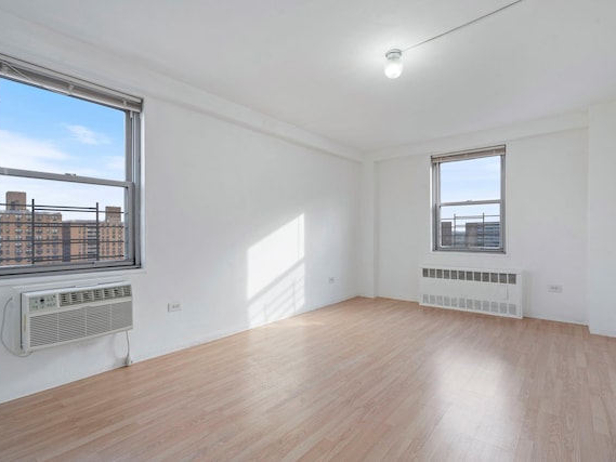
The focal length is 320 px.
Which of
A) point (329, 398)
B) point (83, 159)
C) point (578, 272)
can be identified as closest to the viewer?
point (329, 398)

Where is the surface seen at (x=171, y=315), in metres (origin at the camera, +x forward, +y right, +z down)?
(3.49, -1.45, 0.90)

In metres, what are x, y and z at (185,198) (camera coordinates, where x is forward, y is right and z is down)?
(3.62, -1.35, -0.36)

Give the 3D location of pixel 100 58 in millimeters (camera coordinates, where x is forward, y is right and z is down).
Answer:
(2930, -1836, -1526)

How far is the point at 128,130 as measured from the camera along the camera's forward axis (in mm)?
3356

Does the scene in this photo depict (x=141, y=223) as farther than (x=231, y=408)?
Yes

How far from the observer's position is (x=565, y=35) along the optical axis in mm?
2473

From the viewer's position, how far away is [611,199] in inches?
148

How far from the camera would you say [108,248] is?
3222 millimetres

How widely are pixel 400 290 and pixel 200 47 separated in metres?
4.93

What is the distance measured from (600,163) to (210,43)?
4.64 m

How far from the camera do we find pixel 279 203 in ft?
15.6

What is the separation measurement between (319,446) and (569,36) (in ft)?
11.6

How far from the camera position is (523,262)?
15.4ft

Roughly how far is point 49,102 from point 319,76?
2440 mm

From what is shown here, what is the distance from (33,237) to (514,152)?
5.90 meters

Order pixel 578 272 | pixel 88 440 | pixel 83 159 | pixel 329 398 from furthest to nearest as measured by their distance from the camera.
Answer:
pixel 578 272 → pixel 83 159 → pixel 329 398 → pixel 88 440

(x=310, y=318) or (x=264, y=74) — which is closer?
(x=264, y=74)

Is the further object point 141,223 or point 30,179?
point 141,223

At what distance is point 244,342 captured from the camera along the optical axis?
3.76m

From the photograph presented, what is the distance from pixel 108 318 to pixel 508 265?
5210 mm

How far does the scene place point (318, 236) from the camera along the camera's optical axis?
549 cm

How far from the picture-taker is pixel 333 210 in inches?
229
